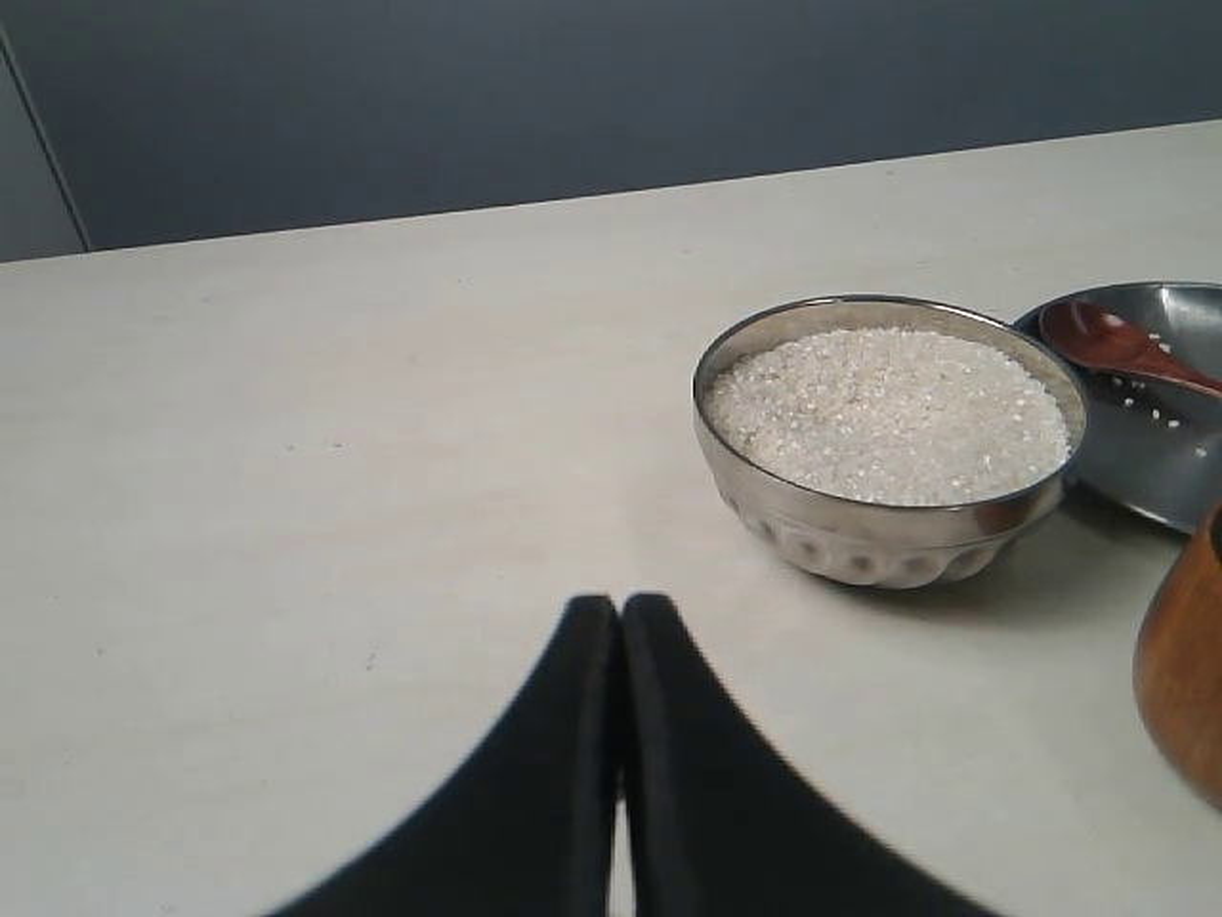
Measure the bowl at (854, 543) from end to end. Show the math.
Actual span ≈ 12.5 cm
Edge pixels: (699, 441), (1081, 441)
Span in pixels = 1081 - 699 = 382 px
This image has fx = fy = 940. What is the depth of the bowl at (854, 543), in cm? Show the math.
Depth = focal length × actual span / span in pixels = 940 × 12.5 / 382 = 30.8 cm
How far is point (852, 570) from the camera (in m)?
0.304
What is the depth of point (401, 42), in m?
0.776
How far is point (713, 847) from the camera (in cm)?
6.5
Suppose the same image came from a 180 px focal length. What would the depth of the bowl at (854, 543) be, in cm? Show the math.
Depth = focal length × actual span / span in pixels = 180 × 12.5 / 382 = 5.9 cm
